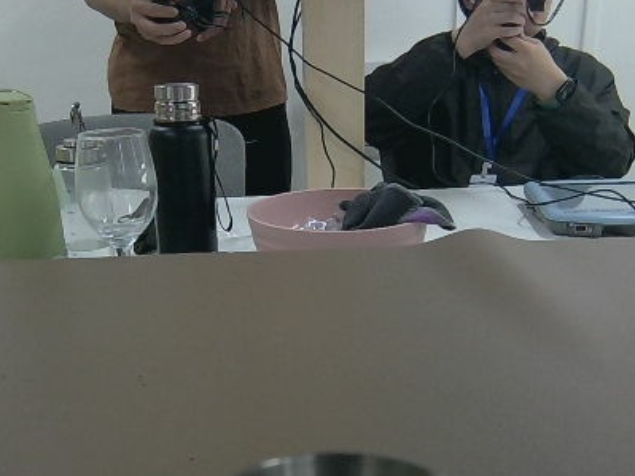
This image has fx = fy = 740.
Operator: From the camera, how far is the spot at (277, 238)? Reply in plain English.
Robot: It's about 72.8 cm away.
Operator: How far does the camera sit from the spot at (21, 327)? Reply in plain English.
Robot: 47.4 cm, roughly.
Operator: Camera-to-spot at (102, 198) range? Reply in plain English.
Robot: Around 67.7 cm.
Operator: Report the depth value at the spot at (363, 174). Reply in plain English.
Robot: 121.9 cm or so.
Operator: How much distance lies between the spot at (594, 366) and the spot at (102, 198), point to point? Reply in plain English.
Robot: Estimated: 45.3 cm.
